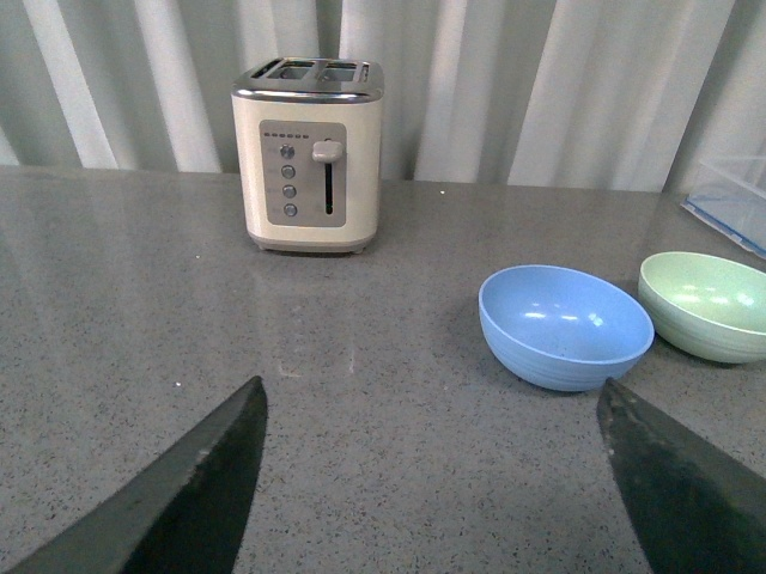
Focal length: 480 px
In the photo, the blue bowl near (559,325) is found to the right of the gripper.
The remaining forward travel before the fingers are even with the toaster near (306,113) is 393 mm.
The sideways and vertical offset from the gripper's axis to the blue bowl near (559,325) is 150 mm to the right and 169 mm down.
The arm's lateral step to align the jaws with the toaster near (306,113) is 79 mm to the left.
